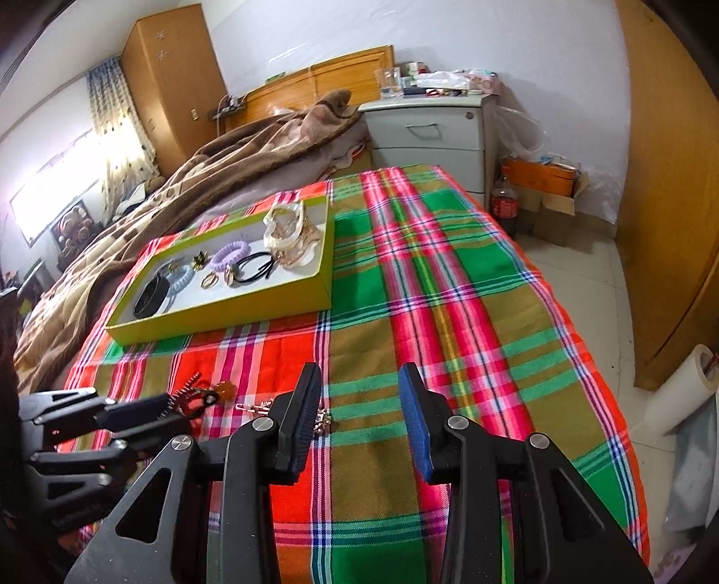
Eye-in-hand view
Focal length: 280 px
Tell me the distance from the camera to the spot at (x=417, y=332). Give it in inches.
I'd estimate 6.9 in.
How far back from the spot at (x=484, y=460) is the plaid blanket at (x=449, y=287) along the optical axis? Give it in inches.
The gap is 5.4 in.
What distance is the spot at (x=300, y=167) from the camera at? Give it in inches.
27.3 in from the camera.
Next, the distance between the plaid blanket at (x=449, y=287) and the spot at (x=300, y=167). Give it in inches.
I'd say 25.8 in.
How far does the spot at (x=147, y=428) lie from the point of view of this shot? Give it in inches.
Depth: 4.1 in.
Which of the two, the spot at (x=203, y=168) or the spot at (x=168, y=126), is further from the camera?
My answer is the spot at (x=168, y=126).
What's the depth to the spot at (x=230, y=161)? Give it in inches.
Approximately 37.5 in.
